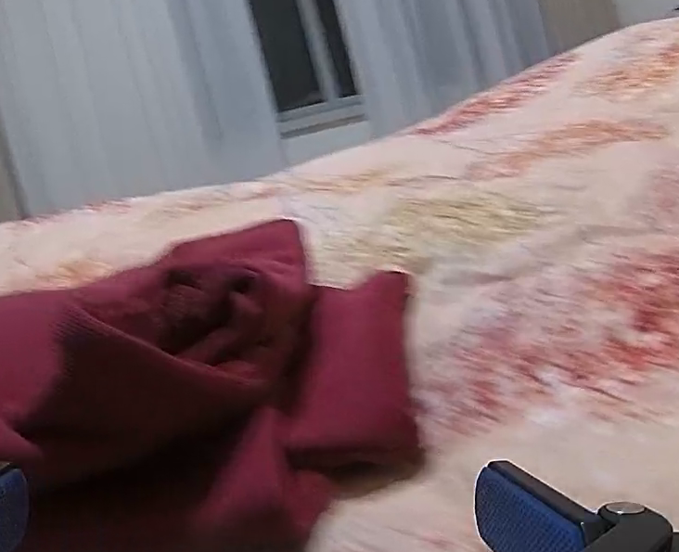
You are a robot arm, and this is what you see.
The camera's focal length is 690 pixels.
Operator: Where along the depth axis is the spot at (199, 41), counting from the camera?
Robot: Roughly 8.8ft.
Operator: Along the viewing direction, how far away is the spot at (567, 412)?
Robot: Roughly 0.7ft.
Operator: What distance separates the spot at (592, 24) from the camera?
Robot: Roughly 9.0ft.
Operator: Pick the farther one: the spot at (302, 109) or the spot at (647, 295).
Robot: The spot at (302, 109).
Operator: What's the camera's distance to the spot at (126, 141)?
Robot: Roughly 9.0ft.
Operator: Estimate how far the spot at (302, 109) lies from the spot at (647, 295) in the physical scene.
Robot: Roughly 9.7ft.
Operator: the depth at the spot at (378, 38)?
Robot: Roughly 9.0ft.
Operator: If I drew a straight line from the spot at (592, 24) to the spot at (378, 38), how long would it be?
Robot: Roughly 3.1ft.
